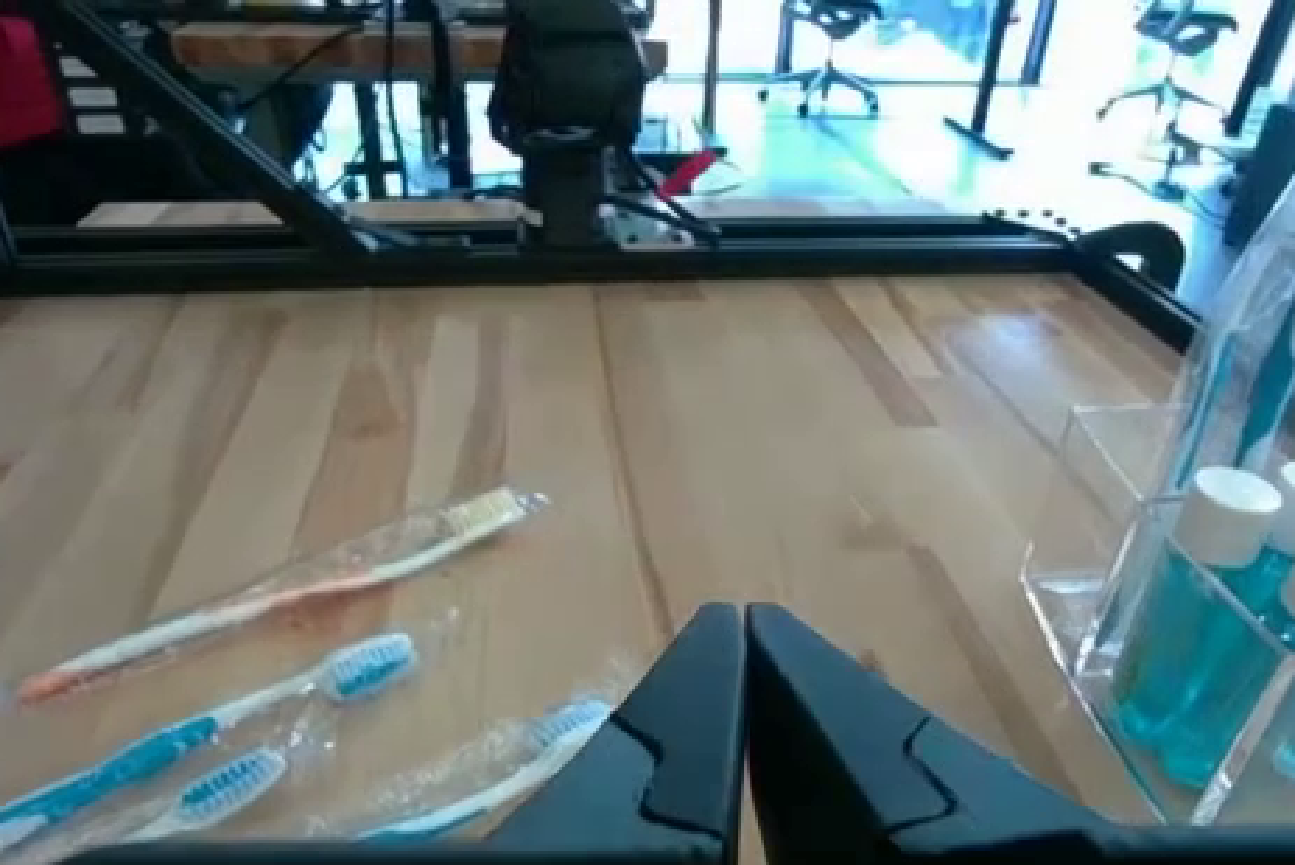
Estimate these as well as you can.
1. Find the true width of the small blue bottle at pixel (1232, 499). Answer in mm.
27 mm
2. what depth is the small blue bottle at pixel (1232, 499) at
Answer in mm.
249 mm
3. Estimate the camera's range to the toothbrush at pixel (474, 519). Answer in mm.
367 mm
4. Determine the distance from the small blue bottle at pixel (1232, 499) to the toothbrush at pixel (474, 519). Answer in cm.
26.3 cm
